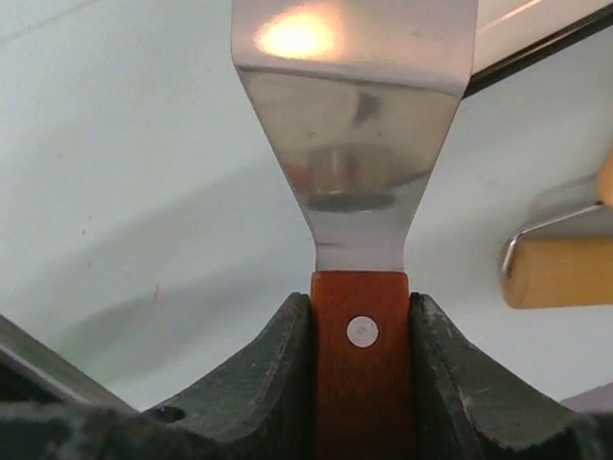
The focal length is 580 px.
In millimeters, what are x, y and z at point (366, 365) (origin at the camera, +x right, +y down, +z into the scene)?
(13, 28, 117)

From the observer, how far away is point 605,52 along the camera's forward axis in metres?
0.257

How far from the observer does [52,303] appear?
0.330 meters

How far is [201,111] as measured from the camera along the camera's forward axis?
0.262m

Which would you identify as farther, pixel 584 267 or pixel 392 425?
pixel 584 267

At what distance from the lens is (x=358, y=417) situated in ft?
0.376

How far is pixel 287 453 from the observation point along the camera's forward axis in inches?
3.58

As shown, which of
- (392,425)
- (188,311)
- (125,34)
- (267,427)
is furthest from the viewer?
(188,311)

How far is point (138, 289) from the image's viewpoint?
0.329m

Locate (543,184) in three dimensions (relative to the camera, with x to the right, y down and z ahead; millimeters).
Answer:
(130, -25, 305)

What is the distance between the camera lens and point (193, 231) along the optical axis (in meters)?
0.306

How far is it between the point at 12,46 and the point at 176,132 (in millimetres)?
69

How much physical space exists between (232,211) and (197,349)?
0.112m

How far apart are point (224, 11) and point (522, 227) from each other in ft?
0.659

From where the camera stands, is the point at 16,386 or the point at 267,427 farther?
the point at 16,386

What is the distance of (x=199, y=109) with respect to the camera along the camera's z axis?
26.1cm

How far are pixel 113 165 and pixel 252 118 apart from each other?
0.069m

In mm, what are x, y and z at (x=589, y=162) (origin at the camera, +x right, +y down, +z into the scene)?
(153, -36, 298)

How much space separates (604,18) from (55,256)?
28.7 cm

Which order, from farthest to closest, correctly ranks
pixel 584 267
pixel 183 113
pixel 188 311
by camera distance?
pixel 188 311
pixel 584 267
pixel 183 113

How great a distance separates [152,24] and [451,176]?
15.8cm

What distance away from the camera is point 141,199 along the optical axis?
0.290 metres

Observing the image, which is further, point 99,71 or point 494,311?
point 494,311
